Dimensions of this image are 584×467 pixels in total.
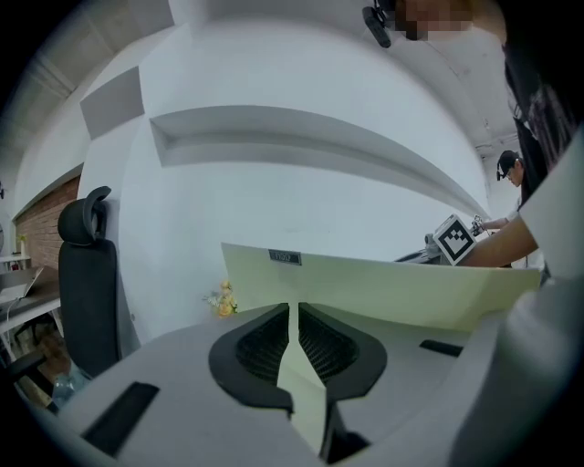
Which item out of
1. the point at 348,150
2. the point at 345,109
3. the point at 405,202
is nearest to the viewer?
the point at 345,109

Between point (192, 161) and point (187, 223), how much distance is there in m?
0.266

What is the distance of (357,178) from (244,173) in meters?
0.540

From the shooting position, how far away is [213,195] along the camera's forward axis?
0.494 m

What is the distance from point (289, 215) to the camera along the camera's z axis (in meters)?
0.560

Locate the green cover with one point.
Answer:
[383,287]

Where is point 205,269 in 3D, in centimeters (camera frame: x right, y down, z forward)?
(-34.3, 14.1, 48.6)

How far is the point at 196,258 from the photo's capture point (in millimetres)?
478

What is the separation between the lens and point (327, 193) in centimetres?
59.6

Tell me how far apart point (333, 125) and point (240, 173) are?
437 mm

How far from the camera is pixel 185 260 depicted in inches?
18.39

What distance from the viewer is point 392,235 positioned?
2.242 feet

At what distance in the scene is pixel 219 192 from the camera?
1.636 ft

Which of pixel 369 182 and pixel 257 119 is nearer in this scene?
pixel 257 119

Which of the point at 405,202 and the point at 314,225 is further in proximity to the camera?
the point at 405,202

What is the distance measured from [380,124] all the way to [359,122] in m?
0.149

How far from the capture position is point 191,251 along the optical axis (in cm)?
47.3

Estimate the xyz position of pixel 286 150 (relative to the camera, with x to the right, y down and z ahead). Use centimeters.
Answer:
(-2.7, -37.4, 55.5)
